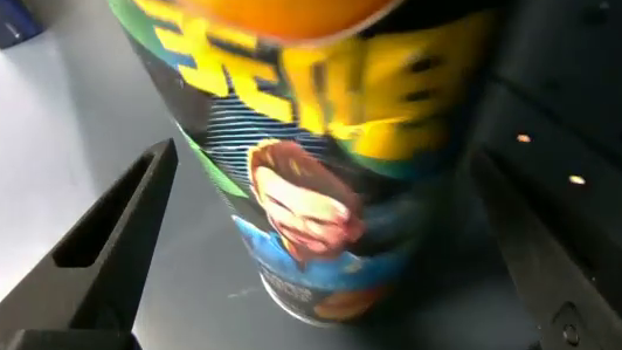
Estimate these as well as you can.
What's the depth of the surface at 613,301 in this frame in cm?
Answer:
6.9
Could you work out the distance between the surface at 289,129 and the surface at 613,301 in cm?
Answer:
6.5
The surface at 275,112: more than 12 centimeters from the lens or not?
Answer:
Nope.
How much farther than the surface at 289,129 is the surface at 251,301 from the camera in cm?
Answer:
10.6
